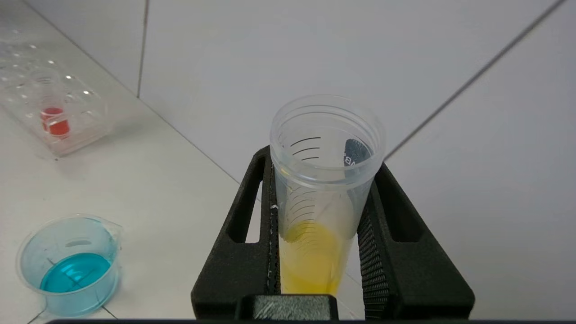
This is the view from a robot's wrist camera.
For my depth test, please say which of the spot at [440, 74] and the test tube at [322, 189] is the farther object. the spot at [440, 74]
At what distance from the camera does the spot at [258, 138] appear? 456 mm
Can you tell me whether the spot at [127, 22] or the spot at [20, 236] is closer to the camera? the spot at [20, 236]
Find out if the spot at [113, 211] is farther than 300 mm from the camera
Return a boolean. true
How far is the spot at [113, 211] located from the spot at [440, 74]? 446 mm
